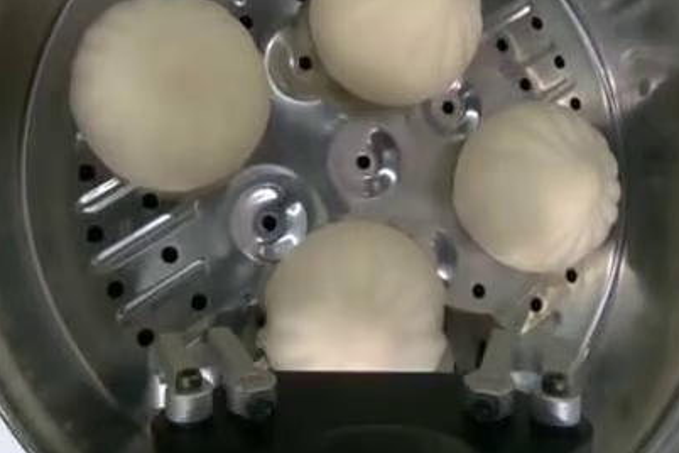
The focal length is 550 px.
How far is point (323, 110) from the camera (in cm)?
24.4
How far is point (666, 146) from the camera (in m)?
0.234
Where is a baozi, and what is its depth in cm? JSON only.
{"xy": [169, 90], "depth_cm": 18.7}
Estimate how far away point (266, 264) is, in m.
0.232
